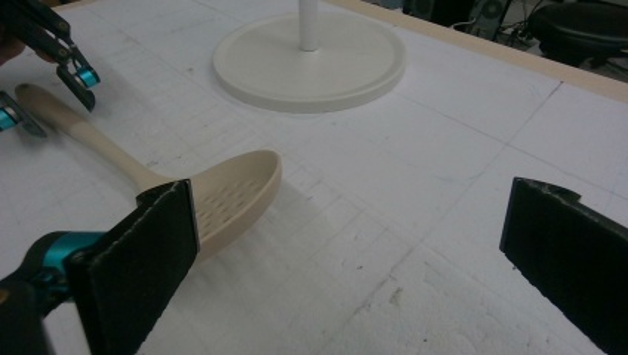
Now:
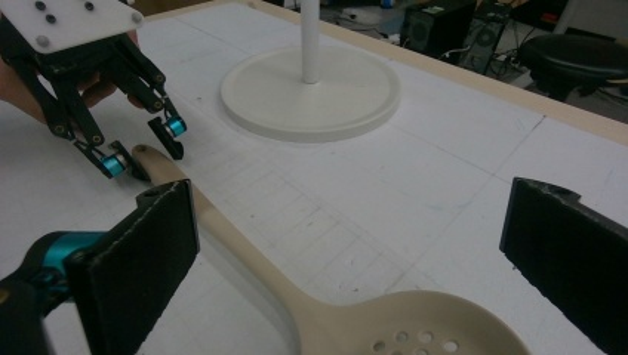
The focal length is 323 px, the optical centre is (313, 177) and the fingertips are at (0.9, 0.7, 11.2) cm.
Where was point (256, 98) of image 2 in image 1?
[251, 67]
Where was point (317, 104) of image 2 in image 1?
[316, 72]
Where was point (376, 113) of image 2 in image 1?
[380, 81]
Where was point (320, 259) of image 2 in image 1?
[321, 235]
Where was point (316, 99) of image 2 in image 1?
[315, 68]
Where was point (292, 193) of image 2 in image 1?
[290, 165]
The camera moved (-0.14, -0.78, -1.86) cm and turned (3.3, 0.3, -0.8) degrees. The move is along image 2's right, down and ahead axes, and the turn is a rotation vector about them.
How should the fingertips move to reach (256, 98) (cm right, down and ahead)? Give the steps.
Match in image 1: (251, 67)
Lens distortion: small
With the camera's turn undone = (251, 67) rotated by (-3.3, -0.3, 0.8) degrees = (252, 86)
Parallax in y = 86 - 98 = -12 px
Pixels from centre = 86 - 177 = -91 px
Depth = (focal length * move down - pixels from centre * move ahead) / parallax = (323 * (-0.78) - (-91) * (-1.86)) / (-12) = (-251.94 - 169.26) / (-12) = -421.2 / (-12) = 35.1 cm
Right of the camera = (x - centre x) * depth / focal length = (256 - 313) * 35.1 / 323 = -6.2 cm
Down from the camera = (y - centre y) * depth / focal length = (98 - 177) * 35.1 / 323 = -8.6 cm
From the fingertips = (right, down, depth) - fingertips = (-6.2, -8.6, 35.1) - (0.9, 0.7, 11.2) = (-7.1, -9.3, 23.9) cm
Between the fingers? no
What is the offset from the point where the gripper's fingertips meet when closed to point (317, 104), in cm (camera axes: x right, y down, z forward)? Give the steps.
Match in image 1: (316, 72)
Lens distortion: small
With the camera's turn undone = (316, 72) rotated by (-3.3, -0.3, 0.8) degrees = (316, 92)
Parallax in y = 92 - 104 = -12 px
Pixels from centre = 92 - 177 = -85 px
Depth = (focal length * move down - pixels from centre * move ahead) / parallax = (323 * (-0.78) - (-85) * (-1.86)) / (-12) = (-251.94 - 158.1) / (-12) = -410.04 / (-12) = 34.2 cm
Right of the camera = (x - centre x) * depth / focal length = (317 - 313) * 34.2 / 323 = 0.4 cm
Down from the camera = (y - centre y) * depth / focal length = (104 - 177) * 34.2 / 323 = -7.7 cm
From the fingertips = (right, down, depth) - fingertips = (0.4, -7.7, 34.2) - (0.9, 0.7, 11.2) = (-0.5, -8.4, 23.0) cm
Between the fingers? no
